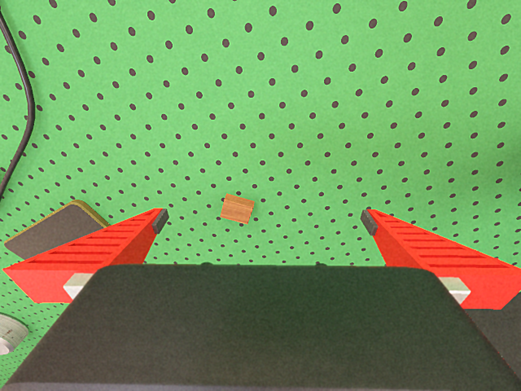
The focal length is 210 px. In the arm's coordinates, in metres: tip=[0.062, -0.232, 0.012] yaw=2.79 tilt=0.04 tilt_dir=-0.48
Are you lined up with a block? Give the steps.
Block: at (237, 208)
Spot straight below the gripper: (267, 155)
Offset right in the picture ≈ -0.030 m
Offset up in the picture ≈ -0.050 m
Picture right, in the arm's axes = (cos(yaw), sin(yaw)) = (cos(2.79), sin(2.79)) = (-0.939, 0.344)
Picture up, in the arm's axes = (-sin(yaw), cos(yaw)) = (-0.344, -0.939)
Move = offset right × picture right + offset up × picture up = -0.030 × (-0.939, 0.344) + (-0.050) × (-0.344, -0.939) = (0.045, 0.037) m
Goal = tip + move = (0.062, -0.232) + (0.045, 0.037) = (0.107, -0.195) m
Distance to move = √(0.045² + 0.037²) = 0.058 m
Lined up (within 0.02 m)? 0.058 ≥ 0.02, so no
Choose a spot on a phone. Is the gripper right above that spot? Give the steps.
Phone: at (56, 230)
Spot straight below the gripper: (267, 155)
Offset right in the picture ≈ -0.241 m
Offset up in the picture ≈ -0.089 m
Picture right, in the arm's axes = (cos(yaw), sin(yaw)) = (cos(2.79), sin(2.79)) = (-0.939, 0.344)
Picture up, in the arm's axes = (-sin(yaw), cos(yaw)) = (-0.344, -0.939)
Move = offset right × picture right + offset up × picture up = -0.241 × (-0.939, 0.344) + (-0.089) × (-0.344, -0.939) = (0.257, 0.001) m
Goal = tip + move = (0.062, -0.232) + (0.257, 0.001) = (0.319, -0.231) m
Distance to move = √(0.257² + 0.001²) = 0.257 m
Lined up (within 0.02 m)? 0.257 ≥ 0.02, so no
